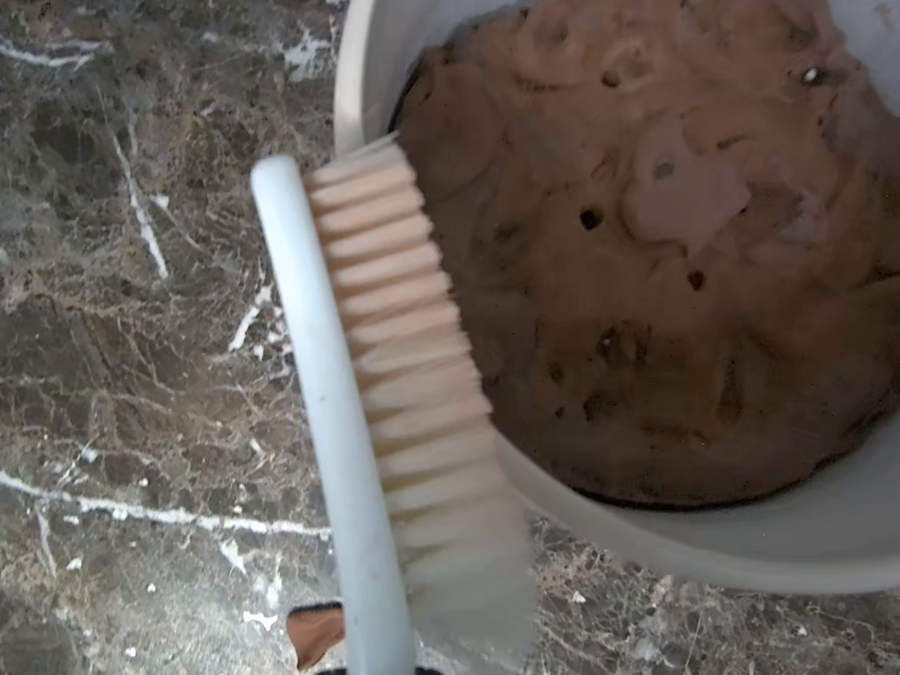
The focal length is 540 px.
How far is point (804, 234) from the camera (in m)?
0.174
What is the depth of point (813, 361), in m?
0.169
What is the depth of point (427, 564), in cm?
8.4
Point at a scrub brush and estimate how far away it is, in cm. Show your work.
Location: (430, 537)
Edges: (318, 464), (495, 432)
Apparent size = √((495 - 318)² + (464 - 432)²) = 180 px
Real size ≈ 2.9 cm
Depth = focal length × real size / apparent size = 540 × 2.9 / 180 = 8.7 cm
